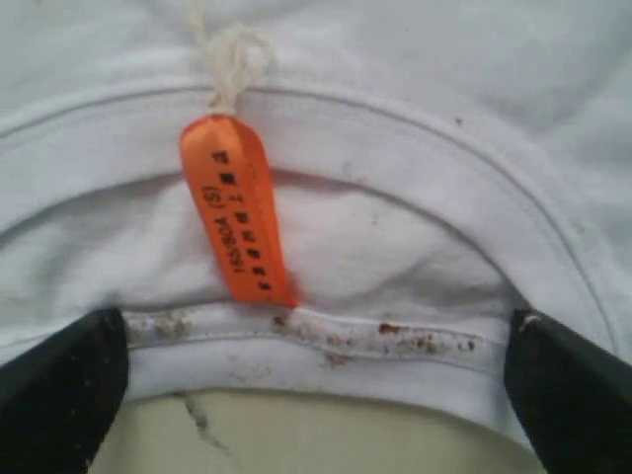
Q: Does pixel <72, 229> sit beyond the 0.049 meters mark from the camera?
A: yes
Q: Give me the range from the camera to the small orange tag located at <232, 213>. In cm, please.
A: 10.1 centimeters
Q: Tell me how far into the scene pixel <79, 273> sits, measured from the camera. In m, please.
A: 0.118 meters
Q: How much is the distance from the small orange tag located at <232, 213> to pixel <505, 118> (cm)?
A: 6.6 centimeters
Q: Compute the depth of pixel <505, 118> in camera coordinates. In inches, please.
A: 4.4 inches
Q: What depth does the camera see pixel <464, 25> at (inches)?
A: 4.2 inches
